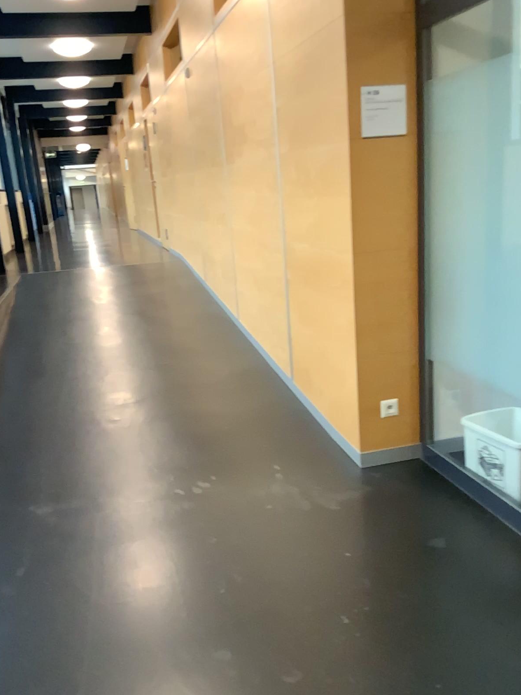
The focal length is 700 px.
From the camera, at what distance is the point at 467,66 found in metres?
3.10

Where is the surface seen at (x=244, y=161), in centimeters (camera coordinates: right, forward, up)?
(-12, 502, 133)

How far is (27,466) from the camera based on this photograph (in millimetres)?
3670

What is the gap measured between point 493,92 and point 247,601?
7.81ft

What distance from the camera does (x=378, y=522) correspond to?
2.88 metres

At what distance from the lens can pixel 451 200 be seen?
3.12m

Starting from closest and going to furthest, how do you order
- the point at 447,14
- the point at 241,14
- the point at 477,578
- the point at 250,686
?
the point at 250,686, the point at 477,578, the point at 447,14, the point at 241,14

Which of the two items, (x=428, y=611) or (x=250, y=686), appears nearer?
(x=250, y=686)

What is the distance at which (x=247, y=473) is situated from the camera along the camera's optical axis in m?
3.44

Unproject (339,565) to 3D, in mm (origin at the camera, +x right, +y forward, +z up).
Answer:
(295, 2575, -813)

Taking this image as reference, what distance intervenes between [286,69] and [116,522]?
258cm

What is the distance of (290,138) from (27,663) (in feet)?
9.73

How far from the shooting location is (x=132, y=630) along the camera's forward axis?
227cm

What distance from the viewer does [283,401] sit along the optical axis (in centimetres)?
438

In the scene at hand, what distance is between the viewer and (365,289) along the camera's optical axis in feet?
10.5

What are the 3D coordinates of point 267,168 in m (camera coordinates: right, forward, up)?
(0.04, 4.47, 1.14)

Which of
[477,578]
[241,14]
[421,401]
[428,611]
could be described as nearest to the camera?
[428,611]

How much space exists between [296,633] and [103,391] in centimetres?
278

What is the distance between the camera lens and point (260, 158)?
4596 millimetres

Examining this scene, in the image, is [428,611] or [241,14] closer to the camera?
[428,611]

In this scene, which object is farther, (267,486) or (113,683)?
(267,486)

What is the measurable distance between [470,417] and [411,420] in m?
0.32

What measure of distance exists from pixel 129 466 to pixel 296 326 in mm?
1331
